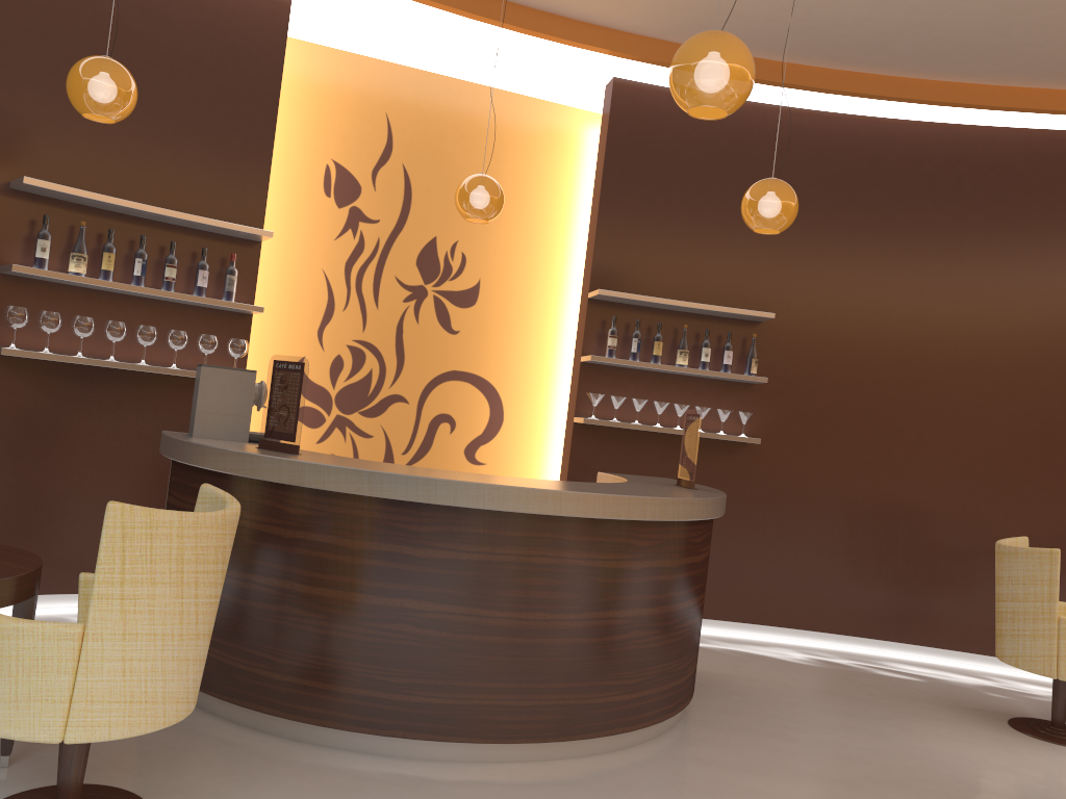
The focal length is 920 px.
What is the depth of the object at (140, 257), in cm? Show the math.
Edges: (143, 235), (136, 286)
Physical span ≈ 28.7 cm
Apparent span = √((143 − 136)² + (286 − 235)²) = 51 px
Distance from the camera = focal length × physical span / apparent span = 920 × 28.7 / 51 = 517.7 cm
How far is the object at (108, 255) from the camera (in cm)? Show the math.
Edges: (111, 228), (105, 280)
Physical span ≈ 28.5 cm
Apparent span = √((111 − 105)² + (280 − 228)²) = 52 px
Distance from the camera = focal length × physical span / apparent span = 920 × 28.5 / 52 = 504.2 cm
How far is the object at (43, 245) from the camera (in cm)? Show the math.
Edges: (47, 214), (40, 269)
Physical span ≈ 28.6 cm
Apparent span = √((47 − 40)² + (269 − 214)²) = 55 px
Distance from the camera = focal length × physical span / apparent span = 920 × 28.6 / 55 = 478.4 cm
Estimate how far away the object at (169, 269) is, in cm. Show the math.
Edges: (174, 241), (167, 291)
Physical span ≈ 28.5 cm
Apparent span = √((174 − 167)² + (291 − 241)²) = 50 px
Distance from the camera = focal length × physical span / apparent span = 920 × 28.5 / 50 = 524.4 cm
